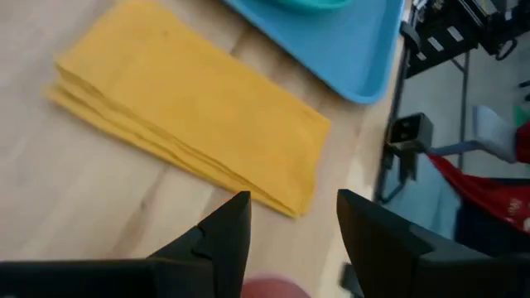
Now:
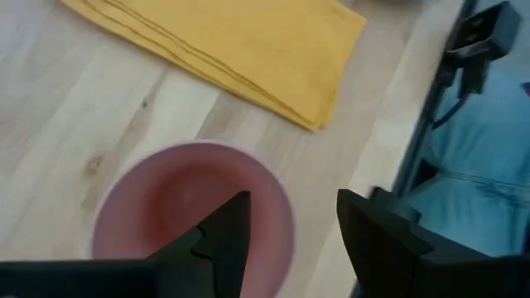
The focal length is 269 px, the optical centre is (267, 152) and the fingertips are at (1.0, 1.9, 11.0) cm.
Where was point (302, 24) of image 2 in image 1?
[282, 125]
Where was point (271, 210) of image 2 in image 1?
out of view
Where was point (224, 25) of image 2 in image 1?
[218, 127]
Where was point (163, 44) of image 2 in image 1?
[164, 146]
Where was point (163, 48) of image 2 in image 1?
[164, 150]
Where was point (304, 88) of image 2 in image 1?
[285, 179]
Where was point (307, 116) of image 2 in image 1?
[290, 205]
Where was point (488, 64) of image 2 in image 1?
[417, 155]
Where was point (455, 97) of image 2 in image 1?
[396, 179]
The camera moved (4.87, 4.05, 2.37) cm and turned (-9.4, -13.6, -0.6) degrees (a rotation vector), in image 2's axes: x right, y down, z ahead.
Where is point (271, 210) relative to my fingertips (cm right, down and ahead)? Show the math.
Same point in image 1: out of view, so can't triangulate
Depth ≈ 12.5 cm
Right of the camera = (x − centre x) × depth / focal length = (271 − 267) × 12.5 / 269 = 0.2 cm
Down from the camera = (y − centre y) × depth / focal length = (210 − 152) × 12.5 / 269 = 2.7 cm
Offset = (right, down, depth) − fingertips = (0.2, 2.7, 12.5) − (1.0, 1.9, 11.0) = (-0.8, 0.8, 1.5) cm
Is that point where the fingertips would close? maybe
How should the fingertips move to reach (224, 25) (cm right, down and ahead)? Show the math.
Same point in image 1: (218, 127)
Lens distortion: small
With the camera's turn undone = (218, 127) rotated by (9.4, 13.6, 0.6) degrees = (283, 82)
Disparity in x = 283 − 224 = 59 px
Pixels from centre = 283 − 267 = 16 px
Depth = (focal length × move right − pixels from centre × move ahead) / disparity = (269 × 4.87 − 16 × 2.37) / 59 = (1310.03 − 37.92) / 59 = 1272.11 / 59 = 21.6 cm
Right of the camera = (x − centre x) × depth / focal length = (224 − 267) × 21.6 / 269 = -3.5 cm
Down from the camera = (y − centre y) × depth / focal length = (25 − 152) × 21.6 / 269 = -10.2 cm
Offset = (right, down, depth) − fingertips = (-3.5, -10.2, 21.6) − (1.0, 1.9, 11.0) = (-4.5, -12.1, 10.6) cm
Is that point where the fingertips would close? no
